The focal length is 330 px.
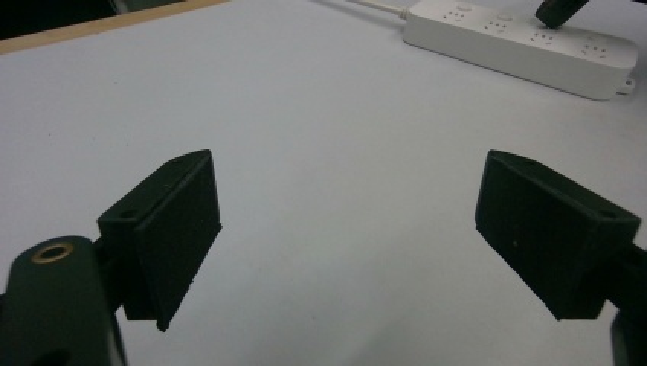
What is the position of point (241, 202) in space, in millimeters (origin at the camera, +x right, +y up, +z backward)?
(-52, -12, -210)

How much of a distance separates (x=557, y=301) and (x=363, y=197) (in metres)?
0.139

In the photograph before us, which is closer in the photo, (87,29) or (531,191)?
(531,191)

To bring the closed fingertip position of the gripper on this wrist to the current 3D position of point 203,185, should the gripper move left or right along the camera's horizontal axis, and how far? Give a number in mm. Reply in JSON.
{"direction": "left", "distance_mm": 43}

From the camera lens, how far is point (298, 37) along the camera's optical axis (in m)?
0.380

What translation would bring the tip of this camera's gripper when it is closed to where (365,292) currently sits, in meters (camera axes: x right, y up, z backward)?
(0.011, -0.054, -0.057)

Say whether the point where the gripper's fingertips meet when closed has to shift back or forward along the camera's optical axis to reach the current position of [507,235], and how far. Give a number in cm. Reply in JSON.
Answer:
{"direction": "back", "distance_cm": 2.0}

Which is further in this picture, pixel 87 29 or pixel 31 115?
pixel 87 29

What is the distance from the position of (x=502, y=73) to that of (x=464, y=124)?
0.335ft

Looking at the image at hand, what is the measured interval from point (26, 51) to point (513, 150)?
487 mm

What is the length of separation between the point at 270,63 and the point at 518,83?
0.790ft

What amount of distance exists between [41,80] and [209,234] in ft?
1.117

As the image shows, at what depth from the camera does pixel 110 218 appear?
0.218 ft

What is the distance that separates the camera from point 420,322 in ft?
0.518

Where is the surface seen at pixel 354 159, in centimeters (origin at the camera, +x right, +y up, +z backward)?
(2.2, 1.7, -23.7)

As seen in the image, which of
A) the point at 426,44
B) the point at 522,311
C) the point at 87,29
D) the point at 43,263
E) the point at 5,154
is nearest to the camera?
the point at 43,263

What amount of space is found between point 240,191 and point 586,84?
1.008 ft

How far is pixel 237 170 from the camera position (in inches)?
9.05

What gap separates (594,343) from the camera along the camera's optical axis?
0.151m

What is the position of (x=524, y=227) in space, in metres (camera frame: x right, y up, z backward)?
(0.052, -0.012, -0.086)

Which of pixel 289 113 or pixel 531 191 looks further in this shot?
pixel 289 113

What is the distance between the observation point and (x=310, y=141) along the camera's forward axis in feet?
0.826

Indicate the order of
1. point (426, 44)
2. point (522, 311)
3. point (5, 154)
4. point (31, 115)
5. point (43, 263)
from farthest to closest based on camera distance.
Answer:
point (426, 44), point (31, 115), point (5, 154), point (522, 311), point (43, 263)

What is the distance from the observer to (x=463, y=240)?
7.48 inches

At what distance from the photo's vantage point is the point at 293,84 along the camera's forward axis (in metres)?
0.308

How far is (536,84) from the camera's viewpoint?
309 millimetres

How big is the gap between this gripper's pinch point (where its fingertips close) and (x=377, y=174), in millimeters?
119
